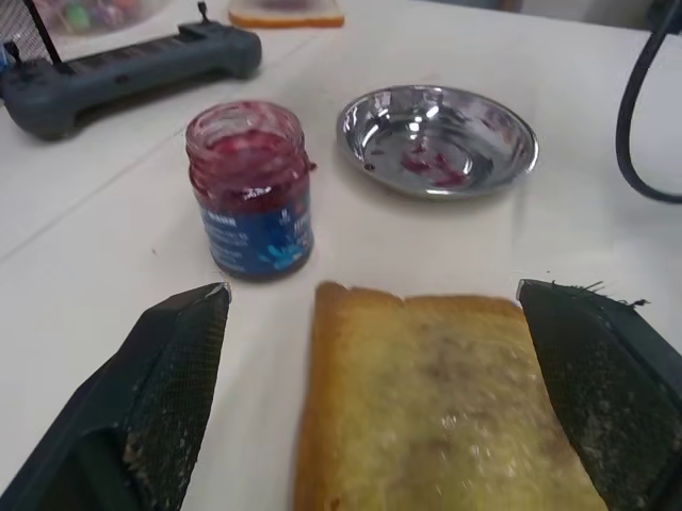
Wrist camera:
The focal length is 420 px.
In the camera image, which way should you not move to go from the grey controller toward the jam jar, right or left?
left
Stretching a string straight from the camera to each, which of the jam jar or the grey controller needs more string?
the grey controller
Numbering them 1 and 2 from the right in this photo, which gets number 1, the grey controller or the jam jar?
the jam jar
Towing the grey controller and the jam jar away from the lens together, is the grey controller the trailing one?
no
